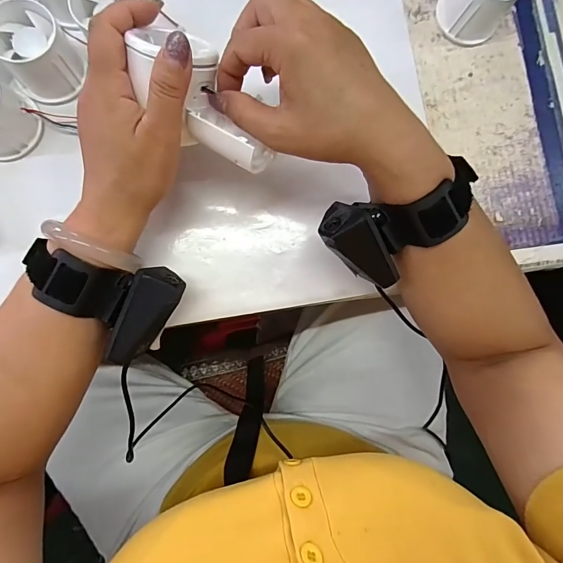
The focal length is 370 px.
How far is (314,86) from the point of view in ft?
0.630

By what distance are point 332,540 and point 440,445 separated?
0.292 m

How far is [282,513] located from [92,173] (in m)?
0.244

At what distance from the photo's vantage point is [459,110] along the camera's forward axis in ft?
1.077

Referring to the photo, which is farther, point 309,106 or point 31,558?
point 31,558

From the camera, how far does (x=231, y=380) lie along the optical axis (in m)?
0.551

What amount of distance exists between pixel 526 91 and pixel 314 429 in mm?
398

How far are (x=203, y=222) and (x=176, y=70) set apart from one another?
0.421ft

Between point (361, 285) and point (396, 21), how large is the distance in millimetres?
247

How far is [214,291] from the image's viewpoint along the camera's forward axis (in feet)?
0.996

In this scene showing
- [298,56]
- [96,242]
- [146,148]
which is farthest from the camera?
[96,242]

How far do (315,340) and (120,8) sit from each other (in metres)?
0.380

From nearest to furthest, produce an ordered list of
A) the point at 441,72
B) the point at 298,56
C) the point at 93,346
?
the point at 298,56 → the point at 93,346 → the point at 441,72

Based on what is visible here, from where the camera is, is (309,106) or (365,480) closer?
(309,106)

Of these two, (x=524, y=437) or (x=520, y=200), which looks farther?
(x=520, y=200)

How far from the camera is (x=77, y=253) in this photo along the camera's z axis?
233mm

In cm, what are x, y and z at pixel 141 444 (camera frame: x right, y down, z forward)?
(-16.4, 18.8, 44.3)

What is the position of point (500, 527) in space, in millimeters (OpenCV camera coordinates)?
(121, 134, 217)

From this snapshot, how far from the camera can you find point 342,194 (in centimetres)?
31.9

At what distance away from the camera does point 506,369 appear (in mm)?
273

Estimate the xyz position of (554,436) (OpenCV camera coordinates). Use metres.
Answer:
(0.166, 0.093, 0.236)

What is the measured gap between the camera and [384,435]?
0.431 metres

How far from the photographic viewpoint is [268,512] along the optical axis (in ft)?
0.774
